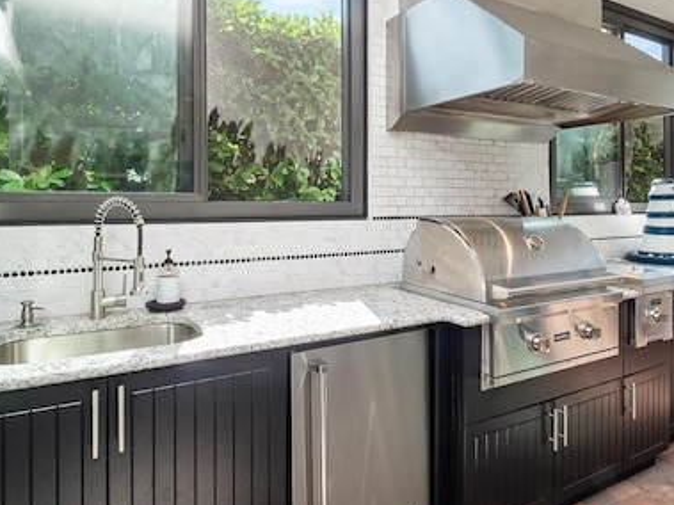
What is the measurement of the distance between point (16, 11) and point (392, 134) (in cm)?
158

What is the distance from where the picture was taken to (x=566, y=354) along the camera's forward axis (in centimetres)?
201

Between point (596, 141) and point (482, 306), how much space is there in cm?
230

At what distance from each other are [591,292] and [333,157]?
1.32m

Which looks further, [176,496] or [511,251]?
[511,251]

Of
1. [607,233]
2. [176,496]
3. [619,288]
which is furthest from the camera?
[607,233]

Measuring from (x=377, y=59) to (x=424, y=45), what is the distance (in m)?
0.31

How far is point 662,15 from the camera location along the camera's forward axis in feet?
11.4

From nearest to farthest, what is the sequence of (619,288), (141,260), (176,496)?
(176,496) → (141,260) → (619,288)

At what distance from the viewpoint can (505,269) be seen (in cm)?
202

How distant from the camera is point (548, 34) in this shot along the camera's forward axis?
1.89 meters

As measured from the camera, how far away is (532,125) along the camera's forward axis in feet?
8.93

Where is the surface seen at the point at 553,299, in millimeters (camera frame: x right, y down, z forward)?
(863, 180, 1964)

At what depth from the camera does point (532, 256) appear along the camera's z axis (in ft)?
6.93

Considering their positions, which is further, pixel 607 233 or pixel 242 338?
pixel 607 233

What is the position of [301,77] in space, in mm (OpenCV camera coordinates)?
(-164, -851, 2398)

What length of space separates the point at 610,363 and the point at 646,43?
9.50 feet

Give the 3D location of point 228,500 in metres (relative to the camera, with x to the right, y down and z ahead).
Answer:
(-0.29, 0.69, 1.59)

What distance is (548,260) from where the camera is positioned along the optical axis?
2.15 meters

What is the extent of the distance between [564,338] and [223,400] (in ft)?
4.26

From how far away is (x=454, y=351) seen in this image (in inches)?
72.8

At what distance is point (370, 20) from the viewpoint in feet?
7.81

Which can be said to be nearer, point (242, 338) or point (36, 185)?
point (242, 338)
